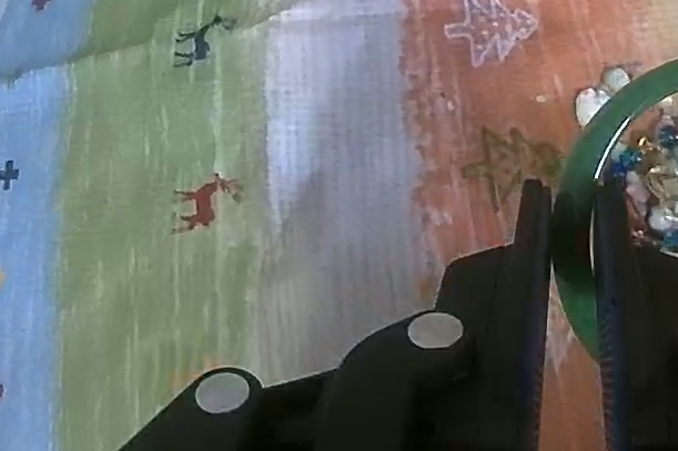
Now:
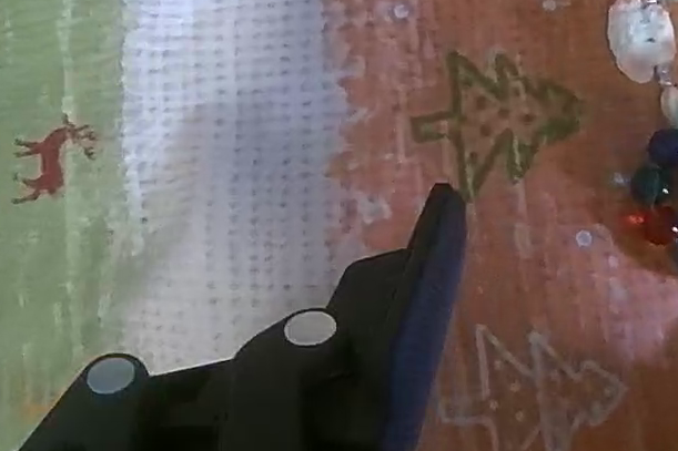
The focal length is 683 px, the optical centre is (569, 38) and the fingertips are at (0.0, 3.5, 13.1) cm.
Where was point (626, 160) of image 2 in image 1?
[589, 182]
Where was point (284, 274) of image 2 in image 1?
[387, 263]
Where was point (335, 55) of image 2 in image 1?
[412, 132]
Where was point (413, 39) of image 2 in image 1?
[459, 122]
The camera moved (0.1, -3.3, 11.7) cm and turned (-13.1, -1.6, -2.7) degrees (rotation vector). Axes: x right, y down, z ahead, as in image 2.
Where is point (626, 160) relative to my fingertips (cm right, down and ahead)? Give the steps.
In image 1: (589, 182)
Lens distortion: small
Without the rotation = (589, 182) rotated by (13.1, 1.6, 2.7) degrees = (605, 25)
Parallax in y = 25 − 160 = -135 px
Pixels from centre = 25 − 38 = -13 px
Depth = (focal length × move down − pixels from centre × move ahead) / parallax = (683 × (-3.3) − (-13) × 11.7) / (-135) = (-2253.9 − (-152.1)) / (-135) = -2101.8 / (-135) = 15.6 cm
Right of the camera = (x − centre x) × depth / focal length = (626 − 569) × 15.6 / 683 = 1.3 cm
Down from the camera = (y − centre y) × depth / focal length = (160 − 38) × 15.6 / 683 = 2.8 cm
Offset = (right, down, depth) − fingertips = (1.3, 2.8, 15.6) − (0.0, 3.5, 13.1) = (1.3, -0.7, 2.5) cm
Between the fingers? no
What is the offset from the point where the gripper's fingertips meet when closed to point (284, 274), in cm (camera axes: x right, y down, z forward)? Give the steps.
In image 1: (387, 263)
Lens distortion: noticeable, but triangulation still works here
Without the rotation = (387, 263) rotated by (13.1, 1.6, 2.7) degrees = (409, 91)
Parallax in y = 91 − 274 = -183 px
Pixels from centre = 91 − 38 = 53 px
Depth = (focal length × move down − pixels from centre × move ahead) / parallax = (683 × (-3.3) − 53 × 11.7) / (-183) = (-2253.9 − 620.1) / (-183) = -2874 / (-183) = 15.7 cm
Right of the camera ≈ -7.3 cm
Down from the camera ≈ 6.0 cm
Offset = (right, down, depth) − fingertips = (-7.3, 6.0, 15.7) − (0.0, 3.5, 13.1) = (-7.3, 2.5, 2.6) cm
Between the fingers? no
